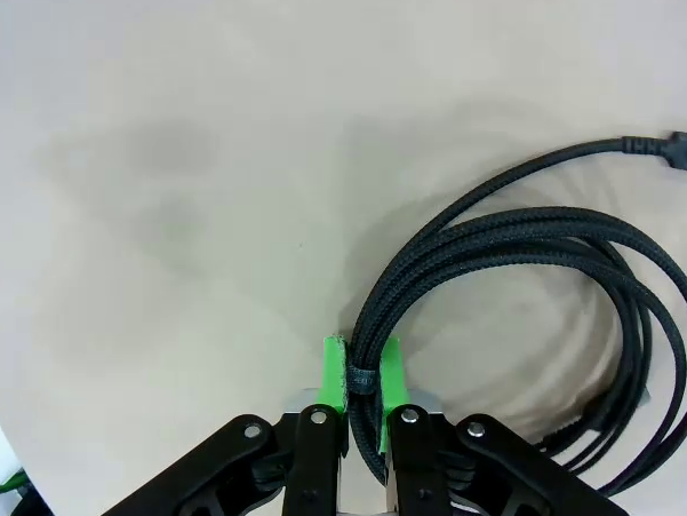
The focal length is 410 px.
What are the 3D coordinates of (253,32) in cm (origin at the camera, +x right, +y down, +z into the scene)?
(-3.1, -7.6, 12.4)

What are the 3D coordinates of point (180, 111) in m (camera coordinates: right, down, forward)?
(-0.059, -0.053, 0.136)

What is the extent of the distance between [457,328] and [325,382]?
0.060 metres

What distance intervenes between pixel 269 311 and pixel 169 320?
0.048 meters

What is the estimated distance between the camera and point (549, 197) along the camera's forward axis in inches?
5.17

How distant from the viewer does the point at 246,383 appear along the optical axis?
0.175m

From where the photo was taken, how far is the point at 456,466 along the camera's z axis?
9.4cm

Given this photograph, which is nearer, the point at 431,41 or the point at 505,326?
the point at 431,41

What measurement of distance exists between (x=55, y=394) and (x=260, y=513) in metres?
0.147

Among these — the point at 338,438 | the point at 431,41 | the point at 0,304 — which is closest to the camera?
the point at 338,438

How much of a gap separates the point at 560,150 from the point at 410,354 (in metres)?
0.095

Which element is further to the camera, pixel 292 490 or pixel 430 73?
pixel 430 73

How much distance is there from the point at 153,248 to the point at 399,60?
0.118 m

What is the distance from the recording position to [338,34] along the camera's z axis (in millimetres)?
122

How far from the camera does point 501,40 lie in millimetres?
115

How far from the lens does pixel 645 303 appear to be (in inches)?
4.74

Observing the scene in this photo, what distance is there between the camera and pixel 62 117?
0.141m

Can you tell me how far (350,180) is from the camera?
0.139 metres

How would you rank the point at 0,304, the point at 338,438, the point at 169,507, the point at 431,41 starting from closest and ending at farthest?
the point at 169,507
the point at 338,438
the point at 431,41
the point at 0,304

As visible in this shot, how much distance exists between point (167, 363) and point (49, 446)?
0.173m

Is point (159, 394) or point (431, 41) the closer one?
point (431, 41)

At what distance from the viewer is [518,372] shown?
0.515 feet

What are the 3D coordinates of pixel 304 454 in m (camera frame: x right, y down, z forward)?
(-0.009, 0.045, 0.088)
